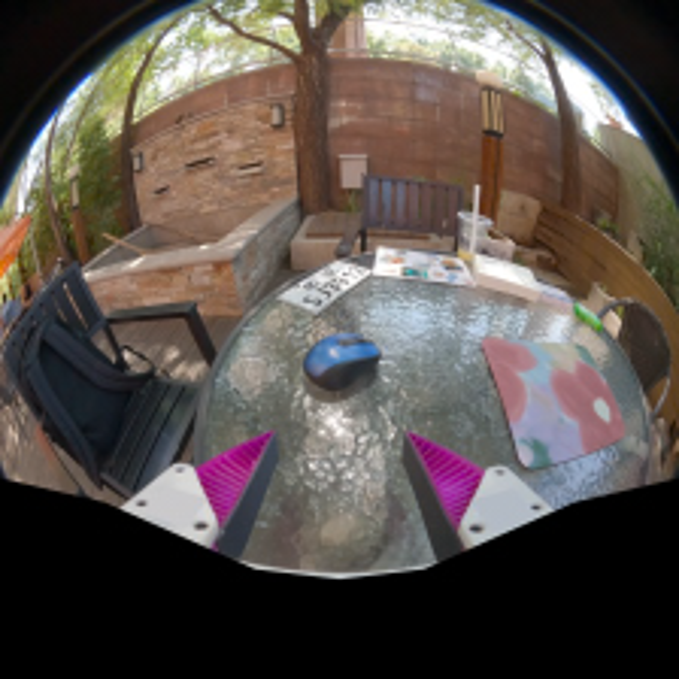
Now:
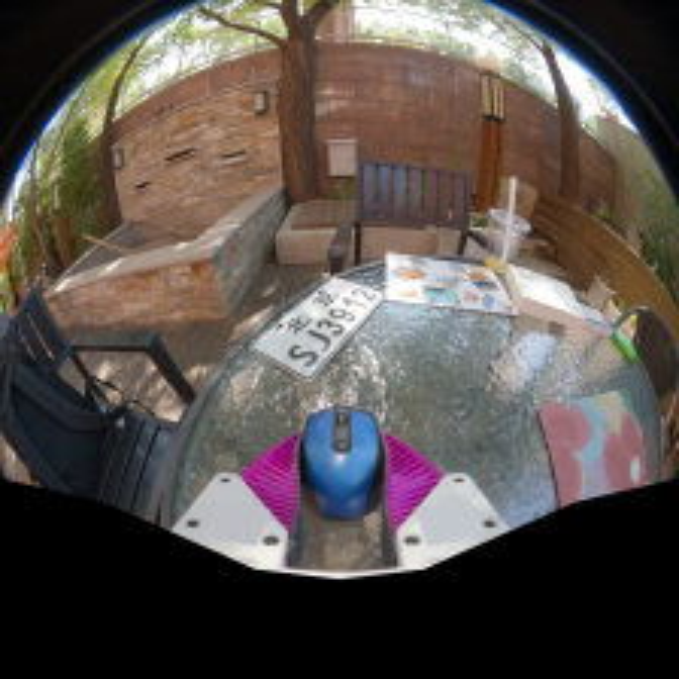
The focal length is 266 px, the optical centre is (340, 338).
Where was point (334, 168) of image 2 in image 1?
[346, 181]
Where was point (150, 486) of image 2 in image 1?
[170, 434]
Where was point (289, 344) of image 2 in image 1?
[303, 295]
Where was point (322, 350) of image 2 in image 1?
[326, 298]
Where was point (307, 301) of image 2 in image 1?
[316, 274]
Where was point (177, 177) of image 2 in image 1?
[196, 184]
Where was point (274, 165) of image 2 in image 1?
[289, 177]
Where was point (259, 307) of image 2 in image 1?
hidden
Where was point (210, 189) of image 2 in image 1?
[228, 198]
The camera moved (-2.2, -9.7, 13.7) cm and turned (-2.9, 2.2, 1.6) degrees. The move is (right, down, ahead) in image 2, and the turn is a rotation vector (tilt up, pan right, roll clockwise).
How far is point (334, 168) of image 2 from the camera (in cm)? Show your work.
Same point in image 1: (346, 181)
Lens distortion: too large to triangulate
Estimated depth: about 249.1 cm
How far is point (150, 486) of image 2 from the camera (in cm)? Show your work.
Same point in image 1: (170, 434)
Lens distortion: too large to triangulate
Estimated depth: about 38.7 cm
